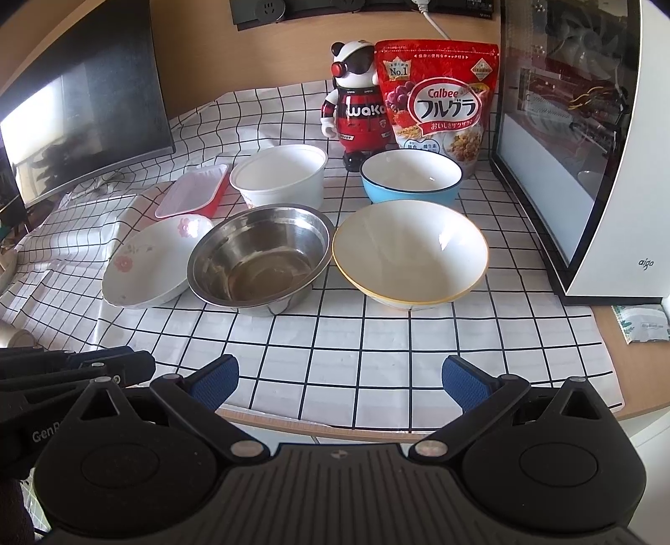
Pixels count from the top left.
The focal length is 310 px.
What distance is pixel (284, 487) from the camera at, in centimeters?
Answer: 4.5 cm.
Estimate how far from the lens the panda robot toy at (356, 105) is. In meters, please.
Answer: 0.451 m.
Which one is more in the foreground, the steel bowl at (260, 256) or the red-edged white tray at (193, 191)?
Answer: The steel bowl.
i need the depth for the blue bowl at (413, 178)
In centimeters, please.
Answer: 43.7 cm.
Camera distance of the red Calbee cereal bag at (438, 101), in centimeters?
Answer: 43.1 cm.
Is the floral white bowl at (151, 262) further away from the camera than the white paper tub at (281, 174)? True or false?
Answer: False.
